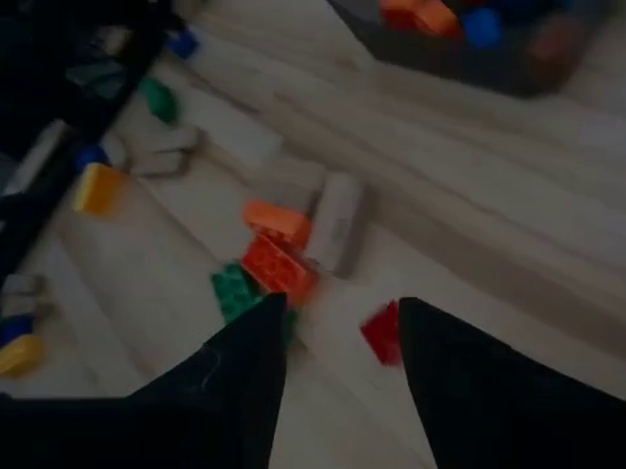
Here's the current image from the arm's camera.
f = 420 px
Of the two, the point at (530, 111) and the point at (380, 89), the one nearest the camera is the point at (530, 111).
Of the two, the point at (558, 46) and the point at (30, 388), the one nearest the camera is the point at (558, 46).
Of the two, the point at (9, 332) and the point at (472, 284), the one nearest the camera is the point at (472, 284).
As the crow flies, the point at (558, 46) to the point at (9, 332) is 648 mm.
